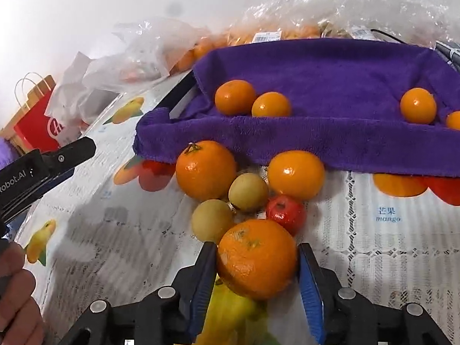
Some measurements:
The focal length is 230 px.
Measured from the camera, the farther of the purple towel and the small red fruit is the purple towel.
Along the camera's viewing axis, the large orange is 9.7 centimetres out.
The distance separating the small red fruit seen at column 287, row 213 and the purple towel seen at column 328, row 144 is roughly 5.6 centimetres.
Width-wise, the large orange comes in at 3.7 centimetres.
